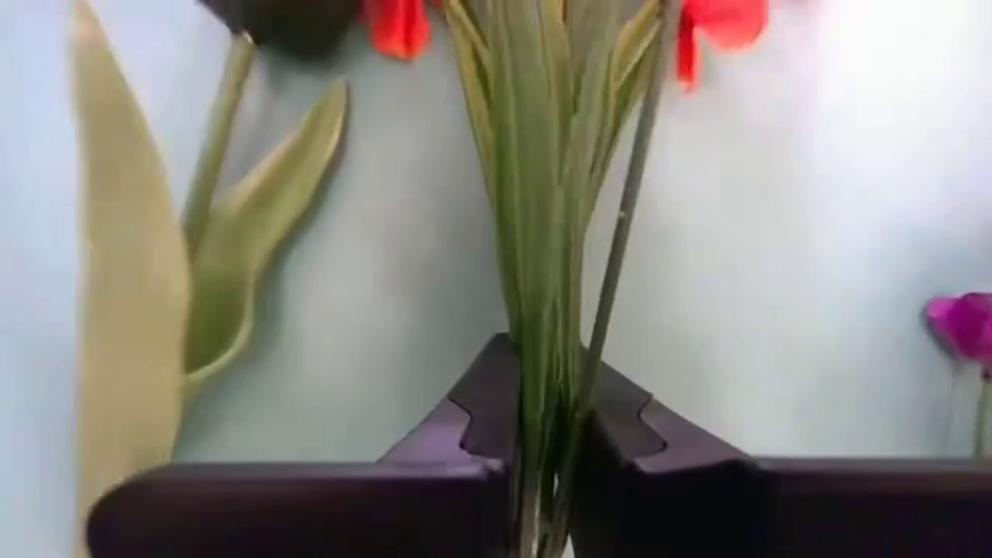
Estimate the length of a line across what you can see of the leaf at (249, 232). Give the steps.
Actual span ≈ 1.6 cm
Opposite edges: (211, 214), (277, 245)
Apparent span = sqrt((277 - 211)^2 + (245 - 214)^2) = 73 px
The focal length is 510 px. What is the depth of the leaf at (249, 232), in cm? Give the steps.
Depth = focal length * actual span / apparent span = 510 * 1.6 / 73 = 11.2 cm
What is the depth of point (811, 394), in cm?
12.3
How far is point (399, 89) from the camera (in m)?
0.122
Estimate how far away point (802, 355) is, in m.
0.123
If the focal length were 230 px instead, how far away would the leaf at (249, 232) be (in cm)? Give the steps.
Depth = focal length * actual span / apparent span = 230 * 1.6 / 73 = 5.0 cm
